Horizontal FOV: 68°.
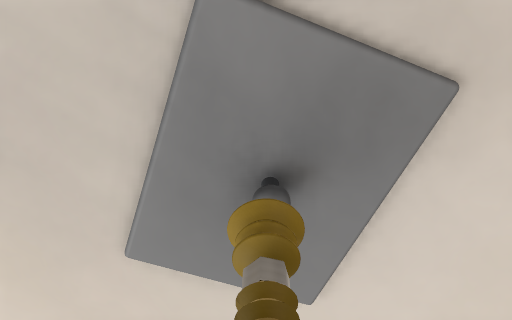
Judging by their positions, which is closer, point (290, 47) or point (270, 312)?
point (270, 312)

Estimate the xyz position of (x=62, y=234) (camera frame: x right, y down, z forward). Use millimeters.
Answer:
(-98, 38, 192)

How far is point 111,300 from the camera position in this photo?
21.8 centimetres

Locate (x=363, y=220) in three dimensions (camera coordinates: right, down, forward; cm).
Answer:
(5.1, 2.9, 18.0)

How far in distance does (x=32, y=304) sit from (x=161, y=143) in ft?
0.46

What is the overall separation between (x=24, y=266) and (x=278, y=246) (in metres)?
0.17

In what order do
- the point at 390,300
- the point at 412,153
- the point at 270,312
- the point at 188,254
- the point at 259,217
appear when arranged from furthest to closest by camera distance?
1. the point at 390,300
2. the point at 188,254
3. the point at 412,153
4. the point at 259,217
5. the point at 270,312

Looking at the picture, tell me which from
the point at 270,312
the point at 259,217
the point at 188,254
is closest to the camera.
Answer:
the point at 270,312

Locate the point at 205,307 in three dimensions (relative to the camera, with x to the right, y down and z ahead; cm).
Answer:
(-2.9, 8.5, 22.1)

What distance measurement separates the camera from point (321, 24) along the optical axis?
14.1cm

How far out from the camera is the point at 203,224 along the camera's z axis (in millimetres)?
181

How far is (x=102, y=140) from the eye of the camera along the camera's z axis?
0.542 ft

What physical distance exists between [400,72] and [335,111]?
0.03m

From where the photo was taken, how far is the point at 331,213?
0.584 feet

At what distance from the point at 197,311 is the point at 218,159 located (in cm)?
10.8

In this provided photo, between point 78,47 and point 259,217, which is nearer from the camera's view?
point 259,217

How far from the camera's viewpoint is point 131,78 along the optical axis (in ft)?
0.50

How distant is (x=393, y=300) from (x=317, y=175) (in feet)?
0.34

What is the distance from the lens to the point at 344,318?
226mm

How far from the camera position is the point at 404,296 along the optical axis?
0.709ft

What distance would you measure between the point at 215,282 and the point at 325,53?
0.14m

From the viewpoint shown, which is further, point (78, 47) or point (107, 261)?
point (107, 261)

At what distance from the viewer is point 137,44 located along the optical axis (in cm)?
14.4
